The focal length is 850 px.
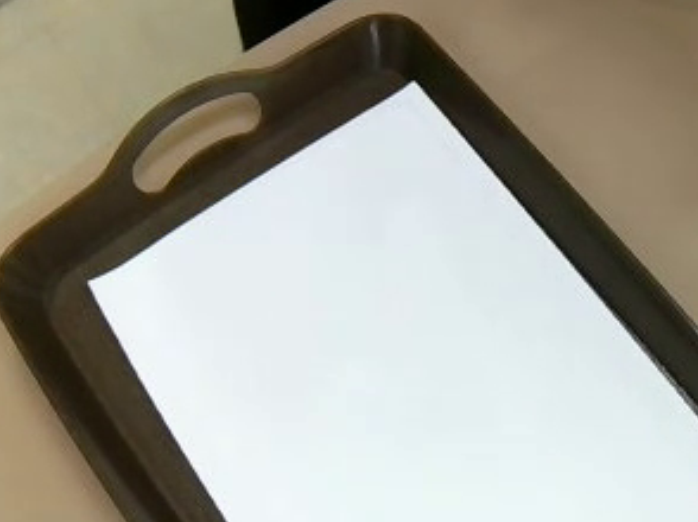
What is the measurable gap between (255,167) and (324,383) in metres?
0.133

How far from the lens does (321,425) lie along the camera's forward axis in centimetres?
43.2

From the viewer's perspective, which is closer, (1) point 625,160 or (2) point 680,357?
(2) point 680,357

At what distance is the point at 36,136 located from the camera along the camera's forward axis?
1.452m

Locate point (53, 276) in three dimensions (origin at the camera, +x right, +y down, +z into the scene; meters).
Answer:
(-0.166, 0.005, 0.462)

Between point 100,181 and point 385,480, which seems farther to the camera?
point 100,181

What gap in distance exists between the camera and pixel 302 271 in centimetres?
46.4

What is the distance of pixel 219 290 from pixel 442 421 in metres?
0.139

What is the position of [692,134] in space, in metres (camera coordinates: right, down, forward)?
(0.209, -0.083, 0.496)

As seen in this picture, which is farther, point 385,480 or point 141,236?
point 141,236

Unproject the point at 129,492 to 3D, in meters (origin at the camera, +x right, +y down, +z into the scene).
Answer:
(-0.112, 0.111, 0.407)

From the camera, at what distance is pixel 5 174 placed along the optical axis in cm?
142.8

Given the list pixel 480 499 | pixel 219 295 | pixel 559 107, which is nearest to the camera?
pixel 480 499

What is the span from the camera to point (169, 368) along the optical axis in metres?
0.446

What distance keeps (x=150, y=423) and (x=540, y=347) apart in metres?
0.209

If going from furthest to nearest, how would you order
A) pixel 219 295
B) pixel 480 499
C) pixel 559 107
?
pixel 559 107 → pixel 219 295 → pixel 480 499

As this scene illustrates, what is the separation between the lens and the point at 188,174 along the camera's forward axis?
489 millimetres

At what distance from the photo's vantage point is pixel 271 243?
47.1 cm

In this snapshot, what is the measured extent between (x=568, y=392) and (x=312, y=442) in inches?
5.38

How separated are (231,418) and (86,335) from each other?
0.095 m

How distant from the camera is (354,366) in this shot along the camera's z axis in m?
0.443

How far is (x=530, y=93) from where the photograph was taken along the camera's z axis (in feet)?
1.665

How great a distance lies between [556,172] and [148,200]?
0.747 feet
